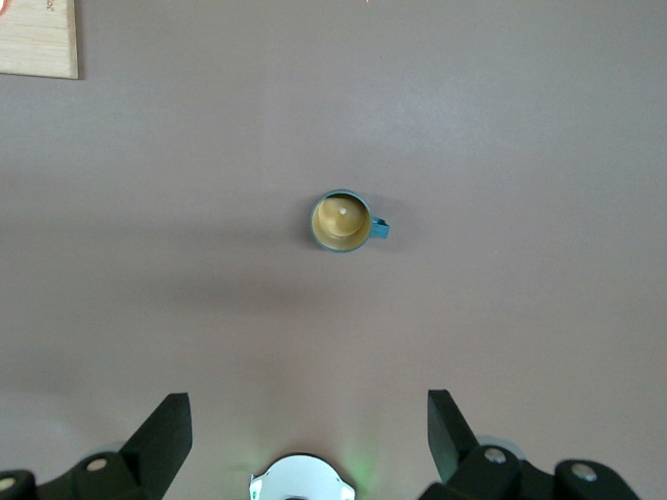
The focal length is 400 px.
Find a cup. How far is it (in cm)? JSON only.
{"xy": [344, 223], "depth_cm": 61.6}
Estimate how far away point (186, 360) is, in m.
0.686
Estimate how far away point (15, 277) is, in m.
0.667
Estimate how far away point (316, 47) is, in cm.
57.2
